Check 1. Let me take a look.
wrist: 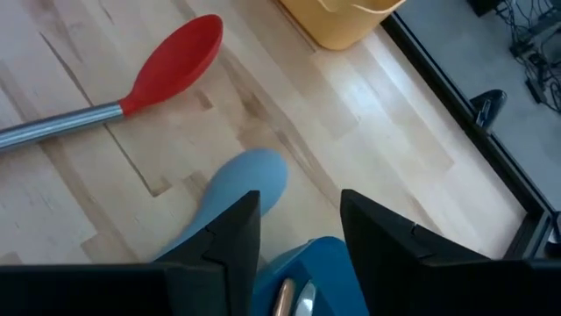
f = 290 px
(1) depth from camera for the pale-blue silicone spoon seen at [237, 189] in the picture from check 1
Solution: 24.2 centimetres
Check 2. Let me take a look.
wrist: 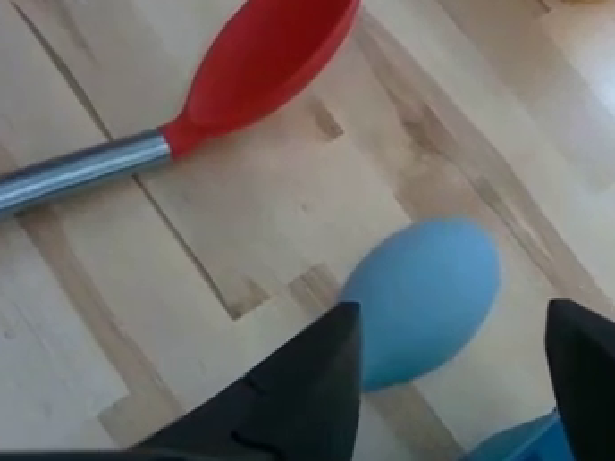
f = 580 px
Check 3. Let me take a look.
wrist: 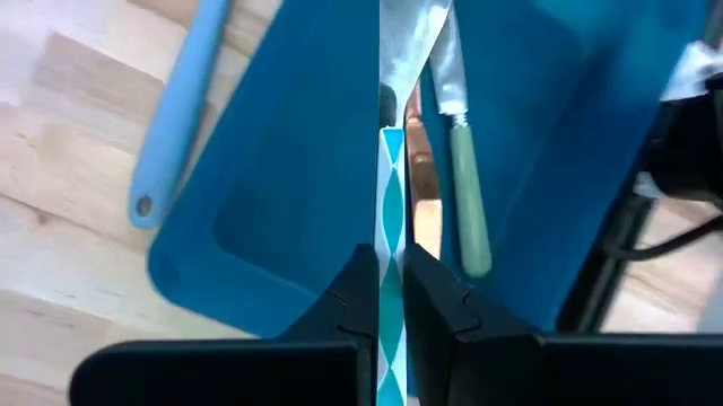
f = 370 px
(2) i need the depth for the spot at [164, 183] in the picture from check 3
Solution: 19.5 centimetres
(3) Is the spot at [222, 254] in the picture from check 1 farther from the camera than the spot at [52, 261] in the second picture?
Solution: No
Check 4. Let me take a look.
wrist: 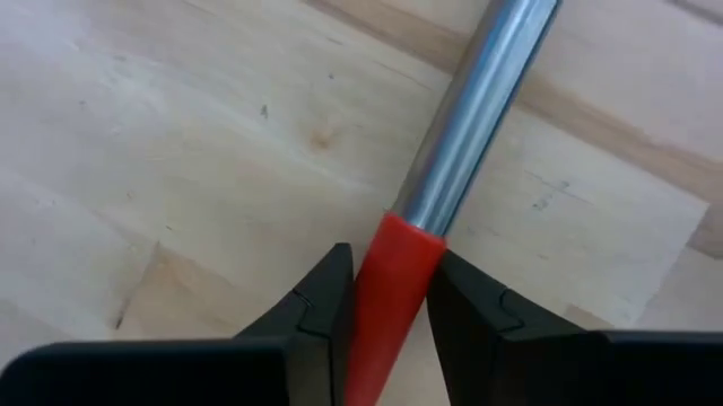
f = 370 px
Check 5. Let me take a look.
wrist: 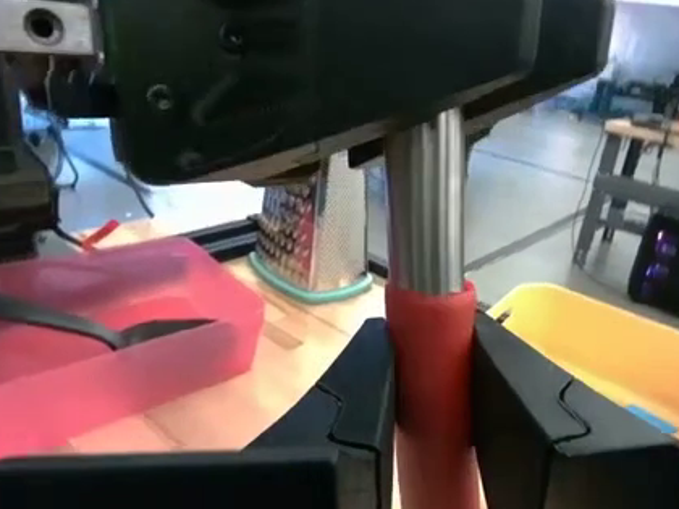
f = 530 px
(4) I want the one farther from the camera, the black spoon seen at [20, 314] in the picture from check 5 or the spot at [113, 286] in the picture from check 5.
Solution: The spot at [113, 286] in the picture from check 5
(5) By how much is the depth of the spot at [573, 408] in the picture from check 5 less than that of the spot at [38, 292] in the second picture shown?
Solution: 17.1 centimetres
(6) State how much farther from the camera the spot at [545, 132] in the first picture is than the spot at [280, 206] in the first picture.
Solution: 177.6 centimetres
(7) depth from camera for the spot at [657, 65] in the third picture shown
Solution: 20.6 centimetres
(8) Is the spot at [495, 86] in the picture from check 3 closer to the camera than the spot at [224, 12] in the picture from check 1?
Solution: Yes
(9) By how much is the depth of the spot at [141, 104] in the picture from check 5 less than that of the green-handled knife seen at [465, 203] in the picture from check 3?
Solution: 11.9 centimetres
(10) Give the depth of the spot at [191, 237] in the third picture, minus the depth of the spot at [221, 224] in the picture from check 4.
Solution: 12.3 centimetres
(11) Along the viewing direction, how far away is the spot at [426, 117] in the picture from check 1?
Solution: 36.5 centimetres
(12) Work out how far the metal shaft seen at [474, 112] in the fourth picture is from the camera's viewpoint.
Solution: 7.6 centimetres
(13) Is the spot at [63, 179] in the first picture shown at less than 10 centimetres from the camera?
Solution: No
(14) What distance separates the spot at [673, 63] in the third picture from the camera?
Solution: 19.7 centimetres
